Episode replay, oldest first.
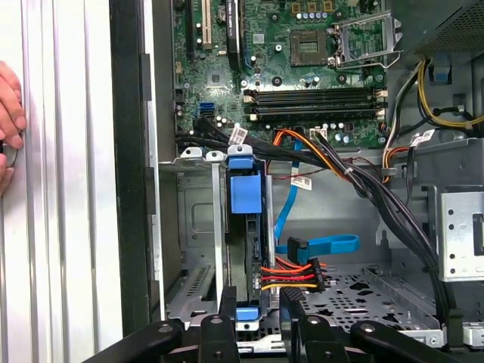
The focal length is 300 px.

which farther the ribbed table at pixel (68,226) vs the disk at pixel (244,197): The ribbed table.
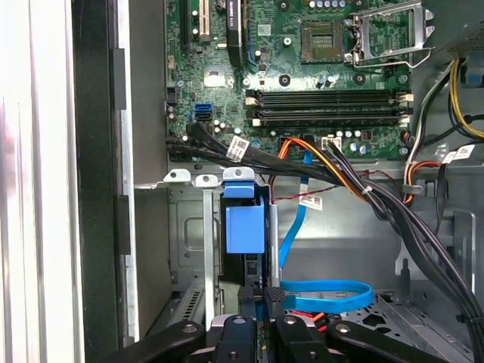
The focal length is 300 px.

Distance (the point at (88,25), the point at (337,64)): 0.235 meters.
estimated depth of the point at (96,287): 0.154 meters.
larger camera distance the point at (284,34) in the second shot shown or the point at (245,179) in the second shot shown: The point at (284,34) in the second shot shown.
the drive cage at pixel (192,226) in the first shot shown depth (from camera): 0.365 meters.
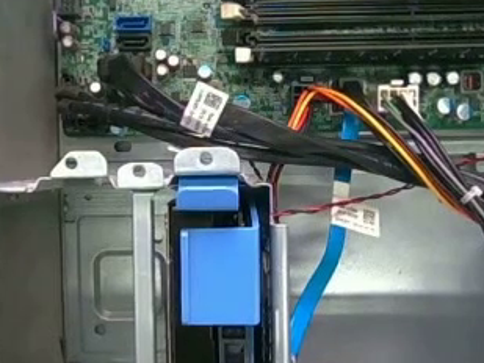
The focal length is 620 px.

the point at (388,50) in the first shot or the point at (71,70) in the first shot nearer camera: The point at (388,50) in the first shot.
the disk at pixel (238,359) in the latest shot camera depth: 0.173 meters.
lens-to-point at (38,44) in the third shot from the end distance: 0.376 meters.
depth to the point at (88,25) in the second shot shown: 0.150 meters.
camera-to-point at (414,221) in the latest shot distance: 0.330 meters.
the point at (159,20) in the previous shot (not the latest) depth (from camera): 0.289 meters.
